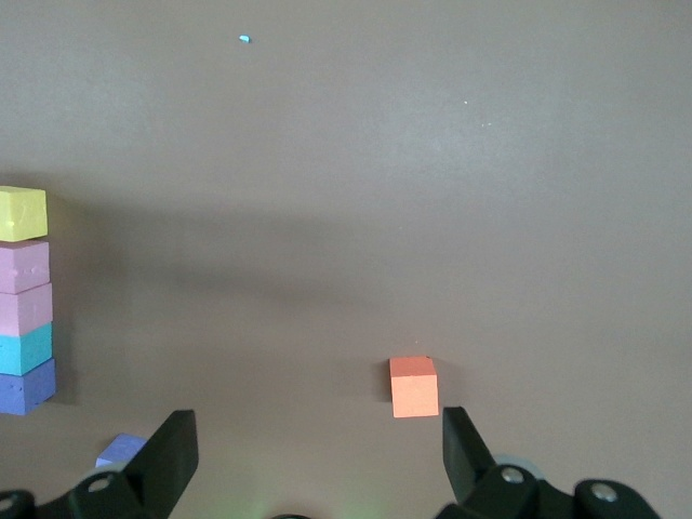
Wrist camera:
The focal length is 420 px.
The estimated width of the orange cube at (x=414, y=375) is 61 mm.
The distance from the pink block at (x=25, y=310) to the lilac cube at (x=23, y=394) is 121 mm.
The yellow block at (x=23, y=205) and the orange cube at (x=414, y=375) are 557 mm apart.
